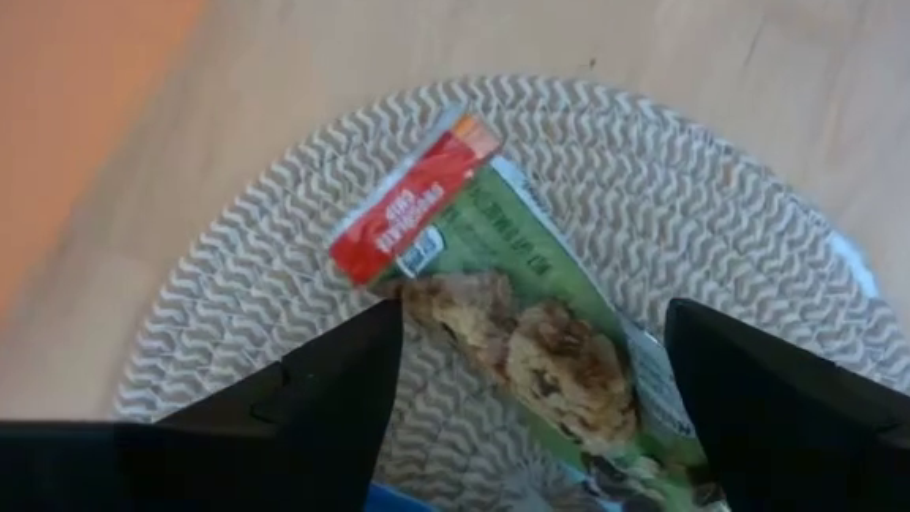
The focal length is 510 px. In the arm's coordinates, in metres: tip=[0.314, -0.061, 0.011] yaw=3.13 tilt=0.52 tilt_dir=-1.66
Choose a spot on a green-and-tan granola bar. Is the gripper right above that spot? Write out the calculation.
Green-and-tan granola bar: pixel (555, 357)
Where the gripper would land: (518, 322)
Offset right in the picture ≈ 0.008 m
Offset up in the picture ≈ -0.007 m
Picture right, in the arm's axes = (cos(yaw), sin(yaw)) = (cos(3.13), sin(3.13)) = (-1.000, 0.012)
Picture up, in the arm's axes = (-sin(yaw), cos(yaw)) = (-0.012, -1.000)
Move = offset right · picture right + offset up · picture up = 0.008 · (-1.000, 0.012) + (-0.007) · (-0.012, -1.000) = (-0.008, 0.007) m
New position = tip + move = (0.314, -0.061) + (-0.008, 0.007) = (0.306, -0.054) m
Length of the move = √((-0.008)² + 0.007²) = 0.011 m
Lined up (within 0.02 m)? 0.011 < 0.02, so yes
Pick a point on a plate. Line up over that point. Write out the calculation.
Plate: pixel (705, 214)
Where the gripper would land: (518, 322)
Offset right in the picture ≈ 0.051 m
Offset up in the picture ≈ 0.028 m
Picture right, in the arm's axes = (cos(yaw), sin(yaw)) = (cos(3.13), sin(3.13)) = (-1.000, 0.012)
Picture up, in the arm's axes = (-sin(yaw), cos(yaw)) = (-0.012, -1.000)
Move = offset right · picture right + offset up · picture up = 0.051 · (-1.000, 0.012) + 0.028 · (-0.012, -1.000) = (-0.051, -0.027) m
New position = tip + move = (0.314, -0.061) + (-0.051, -0.027) = (0.263, -0.088) m
Length of the move = √((-0.051)² + (-0.027)²) = 0.058 m
Lined up before moving (within 0.02 m)? 0.058 ≥ 0.02, so no
